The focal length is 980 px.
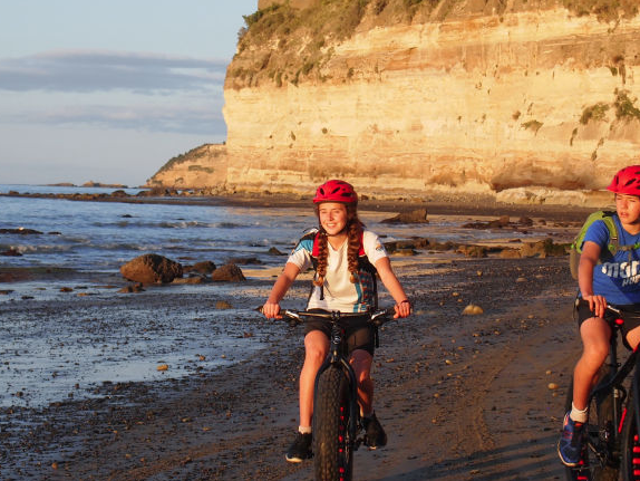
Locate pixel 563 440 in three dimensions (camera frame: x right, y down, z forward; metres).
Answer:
(1.44, 1.18, 5.70)

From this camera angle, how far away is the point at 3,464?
22.7ft

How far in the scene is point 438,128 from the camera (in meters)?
61.6

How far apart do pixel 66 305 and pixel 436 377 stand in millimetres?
8773

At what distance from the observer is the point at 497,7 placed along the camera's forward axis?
57816 millimetres

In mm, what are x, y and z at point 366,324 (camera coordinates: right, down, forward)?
(279, 503, 5876)

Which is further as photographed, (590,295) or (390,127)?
(390,127)

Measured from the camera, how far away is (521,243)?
2836 centimetres

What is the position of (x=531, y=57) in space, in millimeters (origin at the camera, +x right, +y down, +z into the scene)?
(12141, -10518, 55727)

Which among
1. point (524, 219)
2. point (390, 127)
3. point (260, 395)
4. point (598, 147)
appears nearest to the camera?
point (260, 395)

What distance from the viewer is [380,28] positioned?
65.5 metres

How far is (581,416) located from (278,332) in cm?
810

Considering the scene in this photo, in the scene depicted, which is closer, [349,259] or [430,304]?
[349,259]

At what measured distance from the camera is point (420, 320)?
14.1 metres

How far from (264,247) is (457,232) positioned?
8.07 meters

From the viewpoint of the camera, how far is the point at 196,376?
33.4ft

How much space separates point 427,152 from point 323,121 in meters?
10.9

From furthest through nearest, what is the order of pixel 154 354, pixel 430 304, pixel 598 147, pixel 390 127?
pixel 390 127 > pixel 598 147 > pixel 430 304 > pixel 154 354

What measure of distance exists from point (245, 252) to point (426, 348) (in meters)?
19.0

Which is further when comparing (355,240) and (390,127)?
(390,127)

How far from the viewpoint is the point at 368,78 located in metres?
66.2

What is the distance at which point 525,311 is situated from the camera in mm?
14543

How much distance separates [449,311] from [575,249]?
30.6 feet
